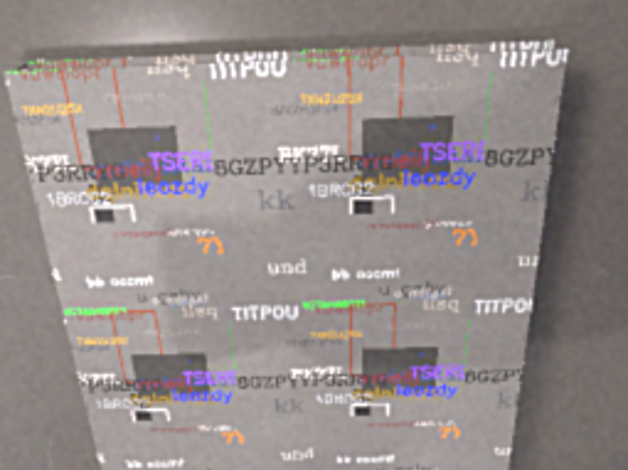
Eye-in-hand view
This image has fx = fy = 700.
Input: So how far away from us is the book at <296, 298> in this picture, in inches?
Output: It's roughly 6.9 in from the lens.
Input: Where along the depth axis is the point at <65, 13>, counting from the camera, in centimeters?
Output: I'd estimate 15.7 cm.
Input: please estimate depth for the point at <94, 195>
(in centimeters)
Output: Its depth is about 16.4 cm.
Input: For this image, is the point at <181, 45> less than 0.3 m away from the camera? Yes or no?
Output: yes
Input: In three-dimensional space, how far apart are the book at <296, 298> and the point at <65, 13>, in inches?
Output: roughly 3.3 in
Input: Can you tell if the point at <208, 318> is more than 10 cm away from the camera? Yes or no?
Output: yes
